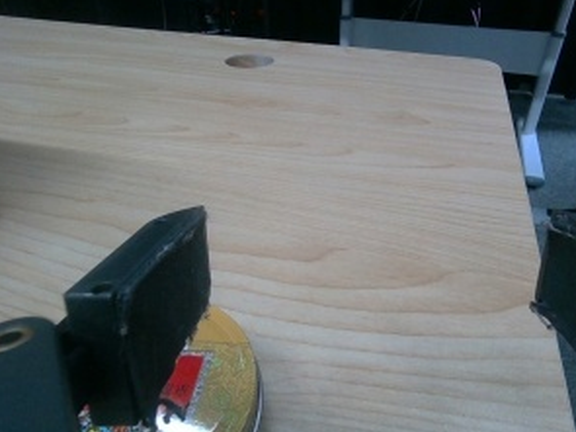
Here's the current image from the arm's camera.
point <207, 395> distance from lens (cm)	11.7
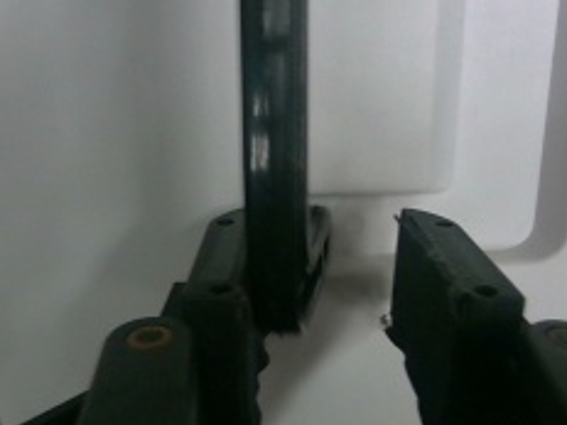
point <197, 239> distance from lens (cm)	11.6
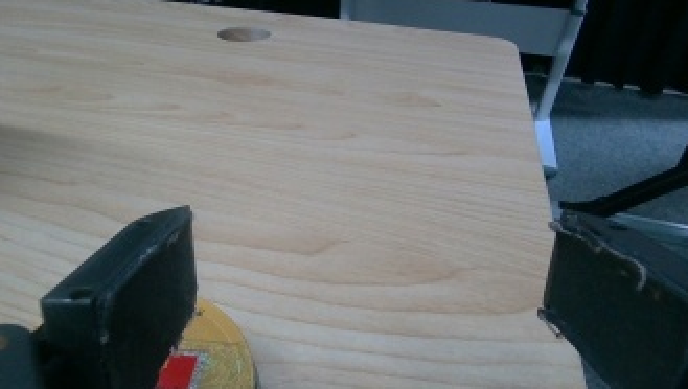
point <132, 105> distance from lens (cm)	29.4
